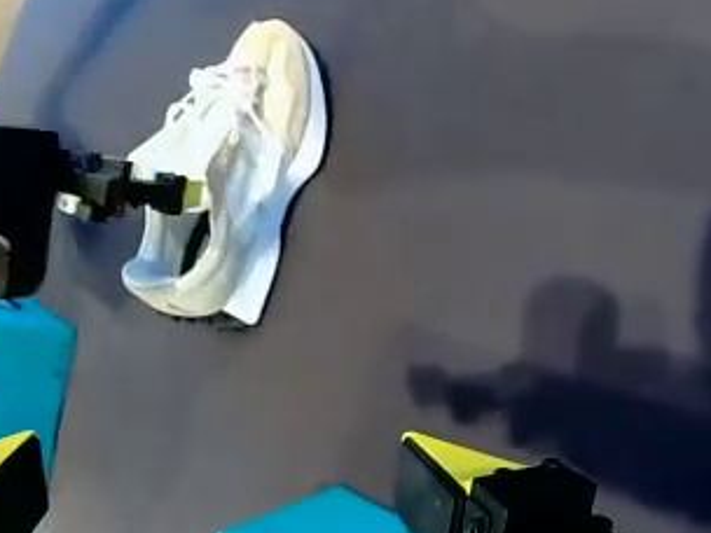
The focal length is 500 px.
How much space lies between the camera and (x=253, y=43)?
0.401 meters

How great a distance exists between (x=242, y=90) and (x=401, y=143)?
13.8 cm

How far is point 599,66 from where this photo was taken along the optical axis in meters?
0.329

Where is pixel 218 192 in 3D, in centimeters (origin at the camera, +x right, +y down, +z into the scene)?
(-10.2, -5.6, 36.0)

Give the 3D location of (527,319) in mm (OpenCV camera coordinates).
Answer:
(125, 37, 339)

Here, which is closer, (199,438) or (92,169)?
(92,169)

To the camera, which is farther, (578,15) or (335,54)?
(335,54)

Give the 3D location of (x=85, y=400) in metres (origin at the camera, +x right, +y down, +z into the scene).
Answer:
(-0.336, 0.178, 0.546)

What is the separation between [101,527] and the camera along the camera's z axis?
505mm

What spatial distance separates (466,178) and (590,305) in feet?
0.436

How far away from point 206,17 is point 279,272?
0.341m

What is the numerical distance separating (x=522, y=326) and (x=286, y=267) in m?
0.211

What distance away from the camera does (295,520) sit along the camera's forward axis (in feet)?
1.005

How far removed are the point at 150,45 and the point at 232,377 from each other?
17.94 inches

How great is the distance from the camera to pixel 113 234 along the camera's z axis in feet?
1.834

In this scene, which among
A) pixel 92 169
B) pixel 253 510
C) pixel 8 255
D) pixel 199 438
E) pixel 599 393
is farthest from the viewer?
pixel 199 438

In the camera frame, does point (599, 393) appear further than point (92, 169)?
Yes

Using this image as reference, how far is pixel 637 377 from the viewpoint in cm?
29.6

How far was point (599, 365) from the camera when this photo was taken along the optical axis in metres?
0.310

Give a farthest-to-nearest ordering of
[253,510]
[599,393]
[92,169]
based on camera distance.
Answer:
[253,510], [599,393], [92,169]

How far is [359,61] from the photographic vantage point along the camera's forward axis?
428 millimetres

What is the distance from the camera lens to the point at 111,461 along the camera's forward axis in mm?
511

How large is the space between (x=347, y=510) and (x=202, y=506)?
0.186m
